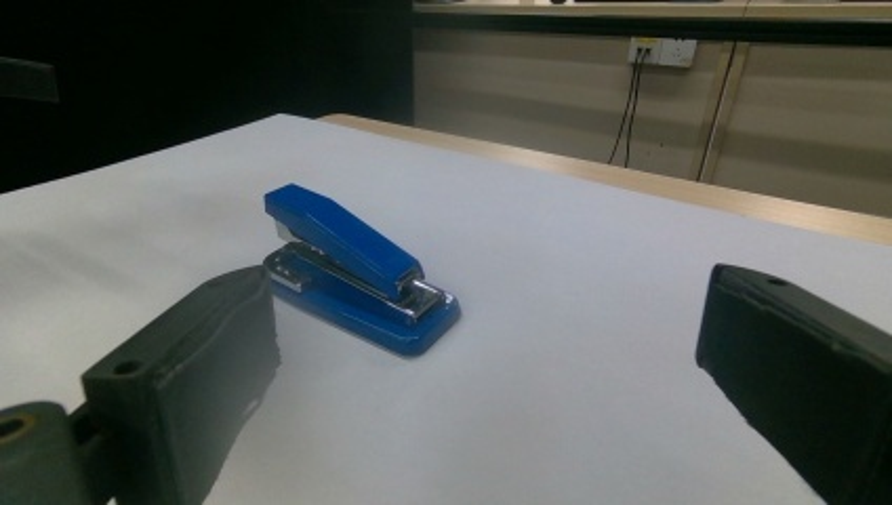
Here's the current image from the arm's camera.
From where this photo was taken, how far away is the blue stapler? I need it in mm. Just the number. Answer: 269
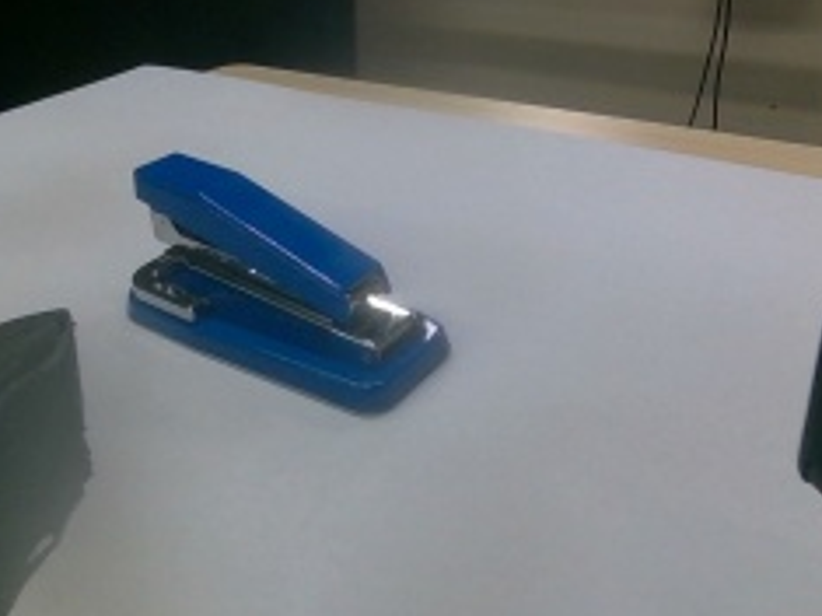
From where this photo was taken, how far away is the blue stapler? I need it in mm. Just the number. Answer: 280
